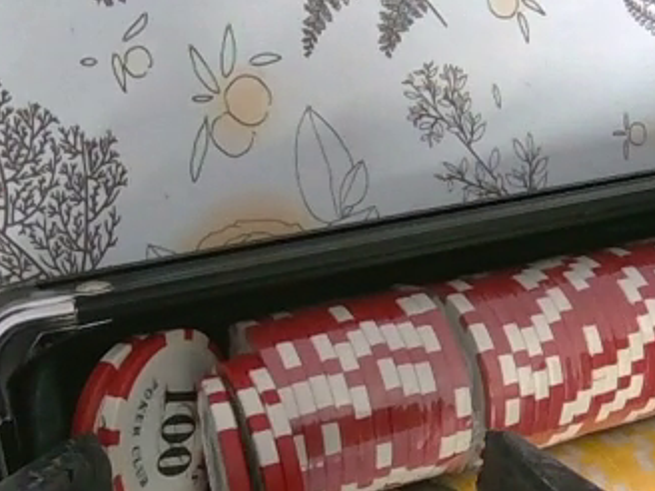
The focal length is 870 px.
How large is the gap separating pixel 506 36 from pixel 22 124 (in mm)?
112

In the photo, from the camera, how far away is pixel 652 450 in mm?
196

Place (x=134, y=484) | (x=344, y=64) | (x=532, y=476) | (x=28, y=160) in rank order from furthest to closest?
(x=344, y=64), (x=28, y=160), (x=134, y=484), (x=532, y=476)

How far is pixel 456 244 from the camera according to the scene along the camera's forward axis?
17.4 centimetres

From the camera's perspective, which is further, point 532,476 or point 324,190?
point 324,190

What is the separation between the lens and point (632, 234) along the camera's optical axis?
196mm

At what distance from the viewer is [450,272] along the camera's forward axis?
181 mm

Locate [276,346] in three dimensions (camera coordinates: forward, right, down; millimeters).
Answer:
(156, -9, 19)

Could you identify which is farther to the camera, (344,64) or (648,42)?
(648,42)

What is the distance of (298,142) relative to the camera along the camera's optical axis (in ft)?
0.638

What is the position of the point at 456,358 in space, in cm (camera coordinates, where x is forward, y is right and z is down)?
(16.1, 2.4, 2.1)

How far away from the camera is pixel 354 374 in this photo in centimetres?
15.5

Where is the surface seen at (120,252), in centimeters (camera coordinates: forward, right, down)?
(18.2, -4.4, 0.2)

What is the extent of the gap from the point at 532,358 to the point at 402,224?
38mm

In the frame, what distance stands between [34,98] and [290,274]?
0.062 metres

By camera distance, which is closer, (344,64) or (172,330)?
(172,330)

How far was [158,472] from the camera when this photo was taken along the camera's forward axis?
6.07 inches

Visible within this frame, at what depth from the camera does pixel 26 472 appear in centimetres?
11.6

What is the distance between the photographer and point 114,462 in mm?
149

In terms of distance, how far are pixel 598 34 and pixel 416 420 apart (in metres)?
0.116

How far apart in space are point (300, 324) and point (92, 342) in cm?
3.8

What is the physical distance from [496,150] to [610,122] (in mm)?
34

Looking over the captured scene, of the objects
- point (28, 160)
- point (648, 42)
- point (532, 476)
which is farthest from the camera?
point (648, 42)
